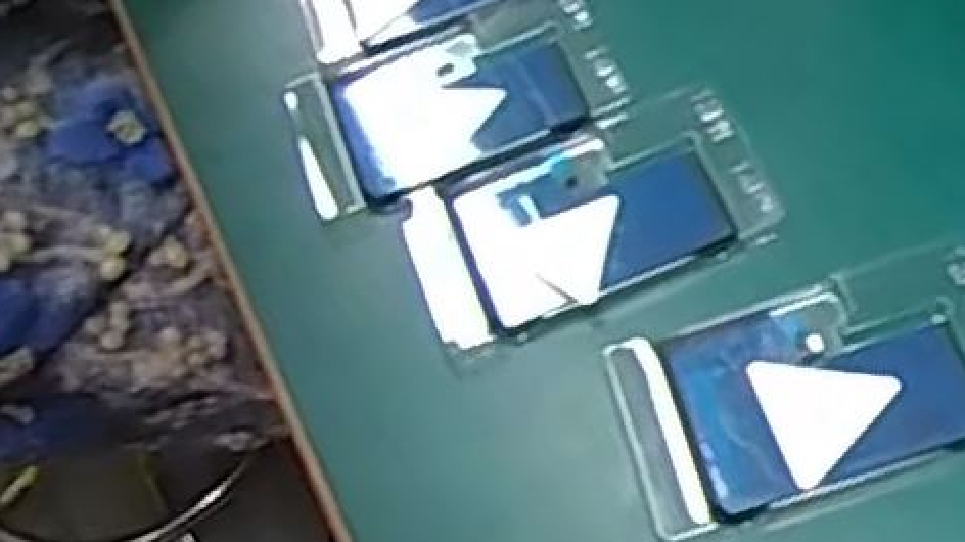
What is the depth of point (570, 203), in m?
0.499
